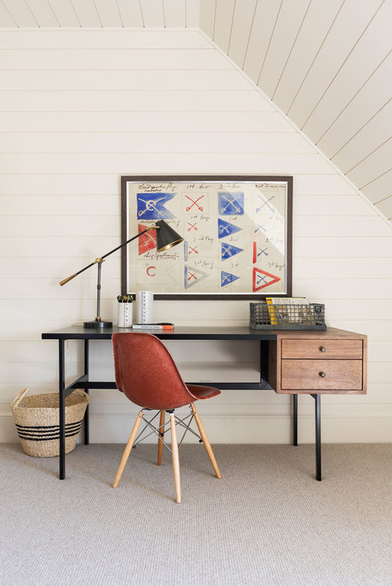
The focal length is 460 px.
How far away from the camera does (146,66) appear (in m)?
2.87

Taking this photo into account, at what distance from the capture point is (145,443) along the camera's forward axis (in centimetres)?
285

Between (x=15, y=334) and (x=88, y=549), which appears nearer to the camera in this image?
(x=88, y=549)

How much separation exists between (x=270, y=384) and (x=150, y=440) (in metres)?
0.86

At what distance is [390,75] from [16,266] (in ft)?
7.41

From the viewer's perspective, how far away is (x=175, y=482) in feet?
6.58

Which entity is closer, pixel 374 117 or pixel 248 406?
pixel 374 117

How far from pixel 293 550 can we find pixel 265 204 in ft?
6.23

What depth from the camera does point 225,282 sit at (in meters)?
2.87

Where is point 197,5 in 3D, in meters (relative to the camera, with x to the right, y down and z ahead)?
(0.01, -1.65, 2.66)

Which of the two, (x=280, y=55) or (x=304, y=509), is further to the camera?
(x=280, y=55)

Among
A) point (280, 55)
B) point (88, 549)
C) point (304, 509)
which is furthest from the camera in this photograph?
point (280, 55)

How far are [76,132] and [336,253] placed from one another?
1.77 meters

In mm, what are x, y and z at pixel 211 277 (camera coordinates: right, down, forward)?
(98, -95, 2869)

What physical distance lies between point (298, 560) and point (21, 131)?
106 inches

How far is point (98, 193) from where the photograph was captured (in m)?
2.86

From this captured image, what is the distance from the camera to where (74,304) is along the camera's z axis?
113 inches

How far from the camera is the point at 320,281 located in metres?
2.87

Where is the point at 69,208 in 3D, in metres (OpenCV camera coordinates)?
(-0.78, -0.52, 2.86)

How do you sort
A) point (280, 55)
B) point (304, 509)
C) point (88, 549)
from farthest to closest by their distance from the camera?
1. point (280, 55)
2. point (304, 509)
3. point (88, 549)

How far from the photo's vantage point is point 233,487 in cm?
218

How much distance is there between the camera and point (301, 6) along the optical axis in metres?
2.01

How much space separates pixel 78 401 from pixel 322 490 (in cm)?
146
